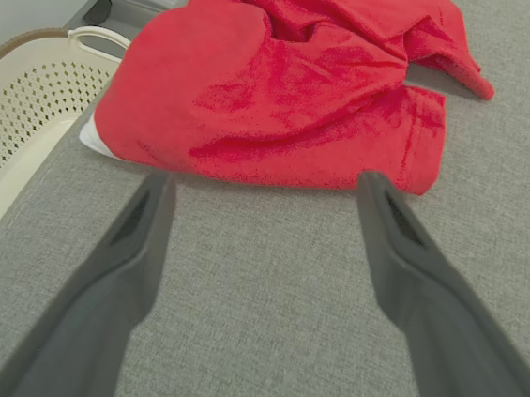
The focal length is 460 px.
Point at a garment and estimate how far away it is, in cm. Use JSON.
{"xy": [260, 96], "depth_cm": 25.0}
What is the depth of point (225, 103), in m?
0.238
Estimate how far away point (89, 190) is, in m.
0.254
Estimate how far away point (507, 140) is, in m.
0.272
